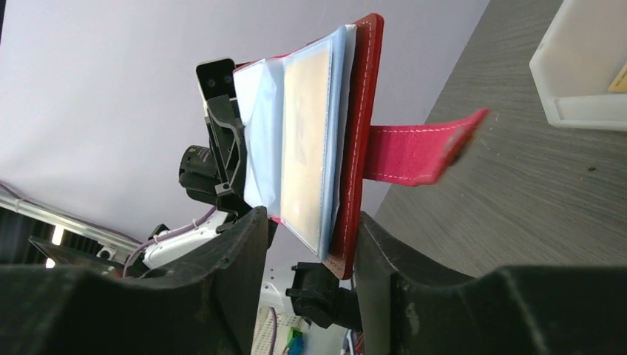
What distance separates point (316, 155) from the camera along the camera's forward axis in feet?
0.46

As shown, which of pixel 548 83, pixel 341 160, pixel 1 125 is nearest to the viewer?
pixel 341 160

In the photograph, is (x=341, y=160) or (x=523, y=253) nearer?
(x=341, y=160)

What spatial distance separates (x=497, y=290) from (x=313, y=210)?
11.0 centimetres

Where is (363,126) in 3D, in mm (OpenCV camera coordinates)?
(18, -19, 118)

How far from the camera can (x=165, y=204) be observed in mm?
809

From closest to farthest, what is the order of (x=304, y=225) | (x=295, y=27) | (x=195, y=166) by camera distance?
(x=304, y=225)
(x=195, y=166)
(x=295, y=27)

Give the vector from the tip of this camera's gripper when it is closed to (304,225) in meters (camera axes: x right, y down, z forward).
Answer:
(-0.002, 0.006, 0.002)

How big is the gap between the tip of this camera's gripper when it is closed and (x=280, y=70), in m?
0.08

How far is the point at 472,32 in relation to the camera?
65.9 cm

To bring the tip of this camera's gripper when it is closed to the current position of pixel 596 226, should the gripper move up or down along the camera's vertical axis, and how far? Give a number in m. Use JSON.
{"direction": "down", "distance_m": 0.022}

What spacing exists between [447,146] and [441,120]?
0.56 m

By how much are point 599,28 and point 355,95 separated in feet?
1.00

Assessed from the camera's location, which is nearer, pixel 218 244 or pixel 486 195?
pixel 218 244

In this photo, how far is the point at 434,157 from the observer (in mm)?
99

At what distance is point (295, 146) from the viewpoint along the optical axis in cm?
16.1

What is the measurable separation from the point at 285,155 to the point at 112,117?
0.75 meters

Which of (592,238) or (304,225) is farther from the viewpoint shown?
(592,238)

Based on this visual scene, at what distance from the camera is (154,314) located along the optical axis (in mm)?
45

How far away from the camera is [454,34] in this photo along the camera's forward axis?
0.70 metres

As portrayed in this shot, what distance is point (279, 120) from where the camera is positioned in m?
0.18

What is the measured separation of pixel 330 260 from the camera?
0.14 m

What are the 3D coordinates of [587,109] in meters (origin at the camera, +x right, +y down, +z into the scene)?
(0.225, -0.057, 0.261)

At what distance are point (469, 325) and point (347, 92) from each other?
0.10 meters

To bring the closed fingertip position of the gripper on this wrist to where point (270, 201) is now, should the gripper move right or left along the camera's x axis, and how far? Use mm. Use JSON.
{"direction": "left", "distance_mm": 23}

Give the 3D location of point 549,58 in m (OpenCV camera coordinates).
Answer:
(0.211, -0.108, 0.285)

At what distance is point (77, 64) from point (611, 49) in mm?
919
